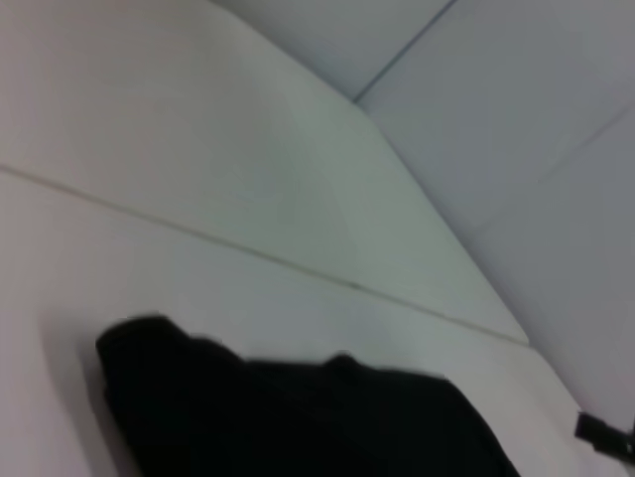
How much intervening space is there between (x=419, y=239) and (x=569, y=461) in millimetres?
309

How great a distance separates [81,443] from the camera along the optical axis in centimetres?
23.1

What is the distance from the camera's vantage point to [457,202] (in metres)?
1.00

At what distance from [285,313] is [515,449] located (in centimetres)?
28.0

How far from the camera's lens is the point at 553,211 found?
90.3cm

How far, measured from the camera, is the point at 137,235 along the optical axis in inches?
13.74

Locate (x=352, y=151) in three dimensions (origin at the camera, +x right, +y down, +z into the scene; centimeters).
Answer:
(6.0, -12.9, 86.4)

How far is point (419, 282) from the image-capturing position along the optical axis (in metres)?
0.68

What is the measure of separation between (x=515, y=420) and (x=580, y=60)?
0.59 meters

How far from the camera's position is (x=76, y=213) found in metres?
0.32

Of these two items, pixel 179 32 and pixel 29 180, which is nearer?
pixel 29 180

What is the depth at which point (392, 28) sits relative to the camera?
1.08 metres

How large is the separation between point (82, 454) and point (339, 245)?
372mm

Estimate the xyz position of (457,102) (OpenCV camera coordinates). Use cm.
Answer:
(25.1, -23.7, 103.8)

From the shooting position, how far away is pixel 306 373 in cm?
36.4

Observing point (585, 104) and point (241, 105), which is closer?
point (241, 105)

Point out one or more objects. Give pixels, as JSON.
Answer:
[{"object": "shirt", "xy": [298, 417]}]

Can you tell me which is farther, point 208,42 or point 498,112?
point 498,112
